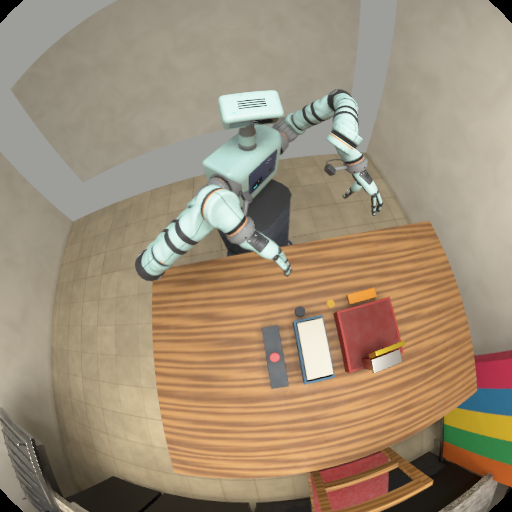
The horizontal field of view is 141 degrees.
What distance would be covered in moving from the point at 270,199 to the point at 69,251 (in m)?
3.068

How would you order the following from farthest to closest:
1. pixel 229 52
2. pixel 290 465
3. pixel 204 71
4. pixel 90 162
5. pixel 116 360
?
pixel 90 162
pixel 204 71
pixel 229 52
pixel 116 360
pixel 290 465

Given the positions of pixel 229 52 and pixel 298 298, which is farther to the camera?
pixel 229 52

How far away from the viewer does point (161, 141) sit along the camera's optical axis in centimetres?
274.4

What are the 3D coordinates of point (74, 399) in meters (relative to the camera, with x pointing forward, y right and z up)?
(1.321, -2.083, -1.647)

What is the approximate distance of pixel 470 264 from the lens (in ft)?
3.333

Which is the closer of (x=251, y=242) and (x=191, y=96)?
(x=251, y=242)

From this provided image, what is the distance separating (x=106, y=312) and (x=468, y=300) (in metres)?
3.397

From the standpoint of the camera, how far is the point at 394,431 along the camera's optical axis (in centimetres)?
54.4

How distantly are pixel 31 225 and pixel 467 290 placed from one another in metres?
4.825

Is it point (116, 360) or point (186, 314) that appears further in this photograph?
point (116, 360)

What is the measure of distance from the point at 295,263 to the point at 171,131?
2.971 metres

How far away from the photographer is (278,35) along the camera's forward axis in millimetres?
1519

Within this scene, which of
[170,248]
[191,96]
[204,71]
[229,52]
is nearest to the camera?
[170,248]

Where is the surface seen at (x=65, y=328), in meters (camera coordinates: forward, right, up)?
(1.703, -2.359, -0.898)

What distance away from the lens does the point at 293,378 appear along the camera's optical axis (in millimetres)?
735

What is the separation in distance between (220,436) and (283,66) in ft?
11.728

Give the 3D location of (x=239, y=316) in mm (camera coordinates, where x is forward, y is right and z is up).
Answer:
(872, -71, -261)

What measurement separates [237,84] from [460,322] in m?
3.329

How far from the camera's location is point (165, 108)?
7.395 feet

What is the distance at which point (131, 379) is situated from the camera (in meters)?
1.442

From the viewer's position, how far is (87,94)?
1580 mm

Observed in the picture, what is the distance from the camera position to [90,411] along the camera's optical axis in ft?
4.177
